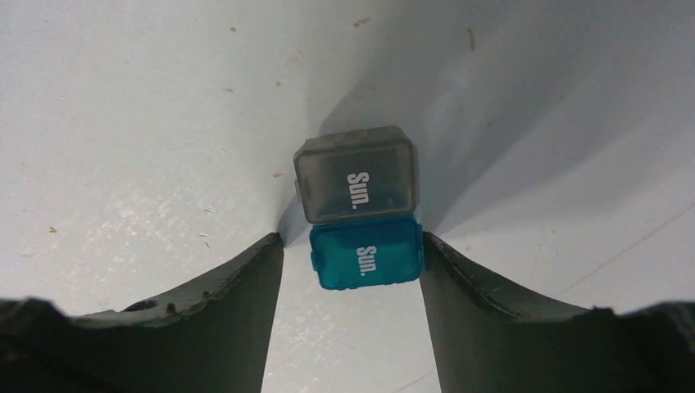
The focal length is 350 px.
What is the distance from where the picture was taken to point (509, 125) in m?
0.131

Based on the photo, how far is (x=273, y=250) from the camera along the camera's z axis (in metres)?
0.129

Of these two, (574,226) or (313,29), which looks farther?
(574,226)

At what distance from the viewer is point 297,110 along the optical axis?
0.128 meters

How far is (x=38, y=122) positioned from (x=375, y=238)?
0.426 feet

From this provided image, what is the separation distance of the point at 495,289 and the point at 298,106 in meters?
0.088

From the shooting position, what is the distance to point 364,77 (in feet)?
0.404

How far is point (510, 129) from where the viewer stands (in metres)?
0.132

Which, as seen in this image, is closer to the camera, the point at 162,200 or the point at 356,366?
the point at 162,200

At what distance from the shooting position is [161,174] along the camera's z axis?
0.452 ft

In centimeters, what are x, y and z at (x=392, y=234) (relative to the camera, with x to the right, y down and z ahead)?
(1.5, 1.3, 12.3)

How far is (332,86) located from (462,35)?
4.7 cm

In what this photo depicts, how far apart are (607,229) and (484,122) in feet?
0.257

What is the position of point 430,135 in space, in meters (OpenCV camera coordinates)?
(0.030, -0.024, 0.133)

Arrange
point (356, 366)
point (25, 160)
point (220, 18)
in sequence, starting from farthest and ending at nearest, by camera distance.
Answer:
point (356, 366) > point (25, 160) > point (220, 18)

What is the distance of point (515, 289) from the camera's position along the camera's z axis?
0.086 m

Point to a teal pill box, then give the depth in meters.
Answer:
[367, 253], 0.125 meters

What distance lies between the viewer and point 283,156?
0.136 meters
